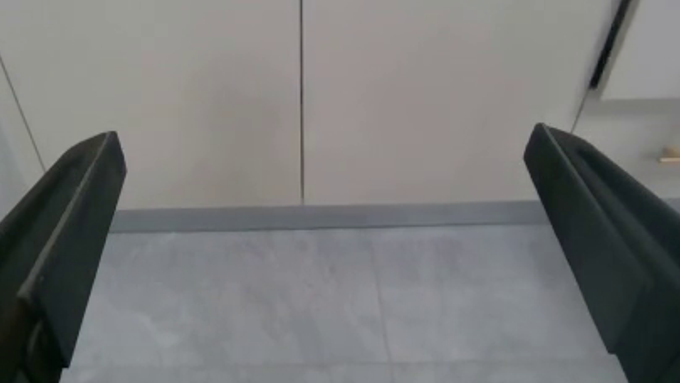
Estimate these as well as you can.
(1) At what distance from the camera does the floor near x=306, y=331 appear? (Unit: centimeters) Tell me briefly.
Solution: In camera coordinates, the floor near x=306, y=331 has a depth of 88 cm.
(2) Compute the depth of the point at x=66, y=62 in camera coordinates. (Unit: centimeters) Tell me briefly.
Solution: Measured from the camera, the point at x=66, y=62 is 70 cm away.
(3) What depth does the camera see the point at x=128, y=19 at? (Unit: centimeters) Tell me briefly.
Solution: Relative to the camera, the point at x=128, y=19 sits at a depth of 67 cm.
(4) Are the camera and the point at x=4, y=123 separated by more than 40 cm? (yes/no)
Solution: yes
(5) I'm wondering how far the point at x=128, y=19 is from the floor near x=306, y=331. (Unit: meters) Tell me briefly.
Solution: The distance from the floor near x=306, y=331 to the point at x=128, y=19 is 0.53 m.
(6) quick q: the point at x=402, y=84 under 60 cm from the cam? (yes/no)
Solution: no
